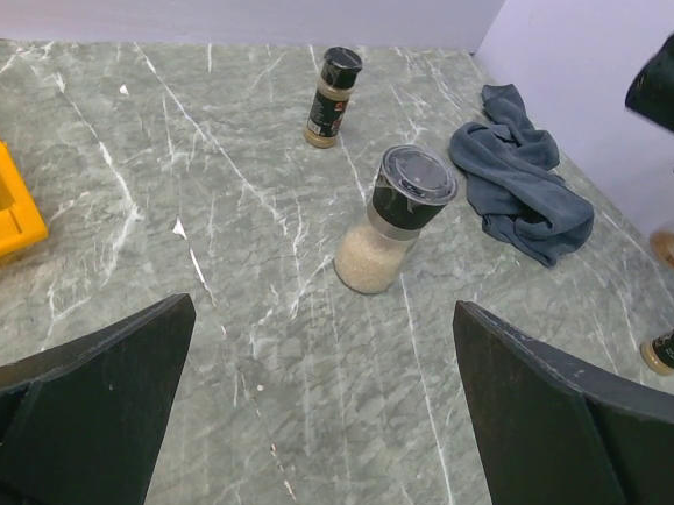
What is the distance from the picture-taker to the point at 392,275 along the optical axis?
40.8 cm

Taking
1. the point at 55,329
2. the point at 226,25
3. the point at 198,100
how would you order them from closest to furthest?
1. the point at 55,329
2. the point at 198,100
3. the point at 226,25

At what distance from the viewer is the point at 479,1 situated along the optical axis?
0.756 m

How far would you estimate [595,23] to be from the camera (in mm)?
664

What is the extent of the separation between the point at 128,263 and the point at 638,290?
22.74 inches

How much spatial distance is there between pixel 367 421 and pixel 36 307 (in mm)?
259

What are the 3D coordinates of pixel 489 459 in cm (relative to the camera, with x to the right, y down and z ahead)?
(3.8, 5.1, 11.2)

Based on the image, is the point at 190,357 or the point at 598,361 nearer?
the point at 190,357

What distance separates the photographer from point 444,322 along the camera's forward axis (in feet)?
1.424

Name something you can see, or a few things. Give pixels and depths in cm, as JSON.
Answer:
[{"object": "black-capped spice jar", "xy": [332, 93], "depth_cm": 47.5}, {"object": "dark blue-grey cloth", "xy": [522, 194], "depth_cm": 50.9}]

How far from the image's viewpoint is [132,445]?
10.9 cm

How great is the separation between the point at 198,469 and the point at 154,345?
0.218 m

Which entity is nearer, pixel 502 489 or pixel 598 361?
pixel 502 489

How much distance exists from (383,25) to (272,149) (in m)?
0.345

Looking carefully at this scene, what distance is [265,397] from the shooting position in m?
0.340

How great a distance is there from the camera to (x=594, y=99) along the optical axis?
2.254 feet

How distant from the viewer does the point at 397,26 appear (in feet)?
2.362

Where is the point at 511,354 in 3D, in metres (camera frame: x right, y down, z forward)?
(0.038, 0.022, 0.097)
